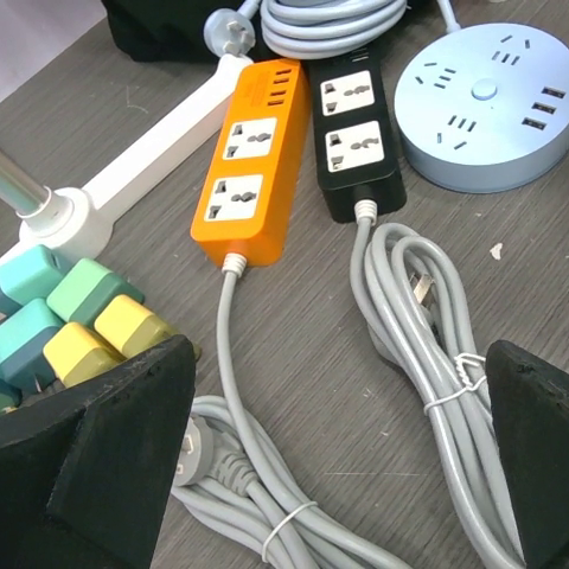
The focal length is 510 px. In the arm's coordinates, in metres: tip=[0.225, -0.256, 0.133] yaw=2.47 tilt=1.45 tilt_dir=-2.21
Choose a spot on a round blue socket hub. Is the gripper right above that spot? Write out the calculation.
Round blue socket hub: pixel (490, 85)
Where the gripper would land: (409, 453)
Offset right in the image ≈ 0.069 m
Offset up in the image ≈ 0.194 m
Image right, in the arm's axes = (cos(yaw), sin(yaw)) = (cos(2.47), sin(2.47)) = (-0.783, 0.622)
Image up, in the arm's axes = (-sin(yaw), cos(yaw)) = (-0.622, -0.783)
Move = offset right × image right + offset up × image up = 0.069 × (-0.783, 0.622) + 0.194 × (-0.622, -0.783) = (-0.175, -0.109) m
New position = tip + move = (0.225, -0.256) + (-0.175, -0.109) = (0.050, -0.365) m
Length of the move = √((-0.175)² + (-0.109)²) = 0.206 m
Lined up (within 0.02 m)? 0.206 ≥ 0.02, so no
